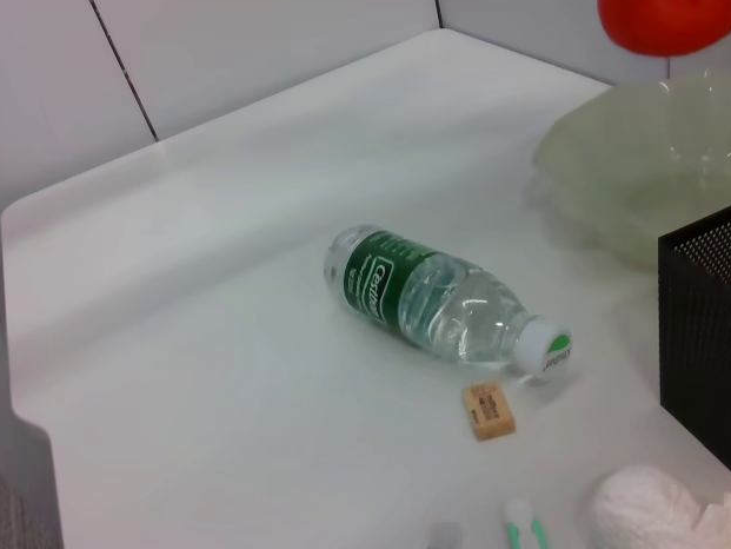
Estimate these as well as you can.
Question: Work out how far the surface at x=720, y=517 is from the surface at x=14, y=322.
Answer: Approximately 55.3 centimetres

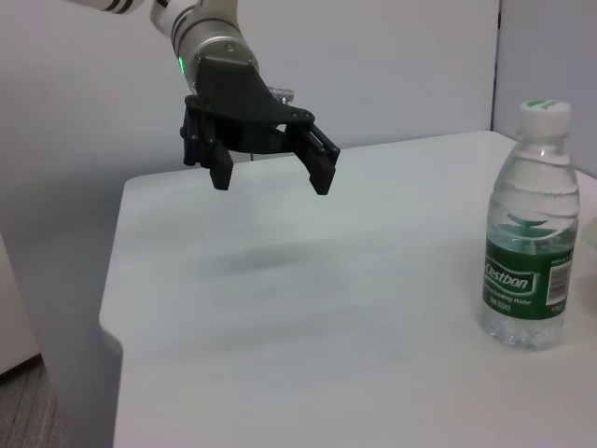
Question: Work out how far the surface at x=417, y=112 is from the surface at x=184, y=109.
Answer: Approximately 36.7 centimetres

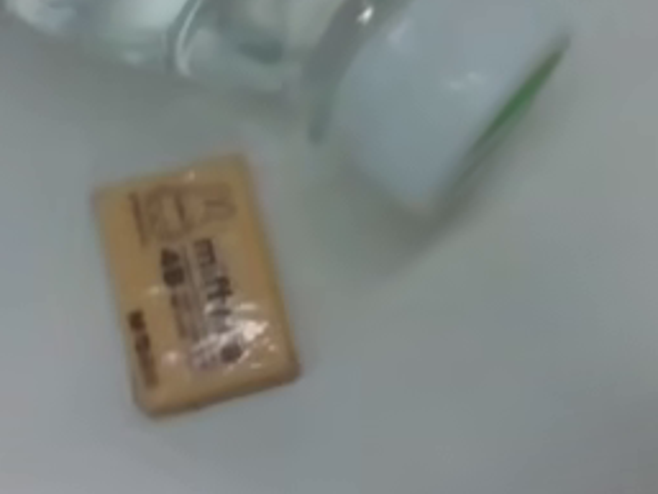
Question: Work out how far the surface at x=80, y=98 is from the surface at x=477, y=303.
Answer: Approximately 6.6 centimetres

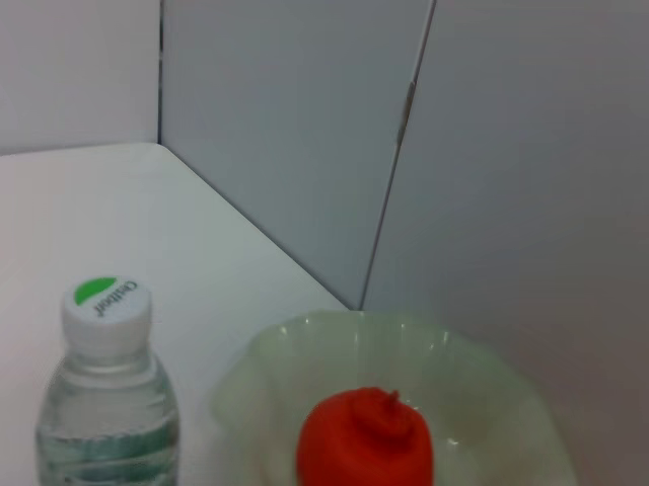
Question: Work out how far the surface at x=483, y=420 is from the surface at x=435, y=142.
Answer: Approximately 19.5 centimetres

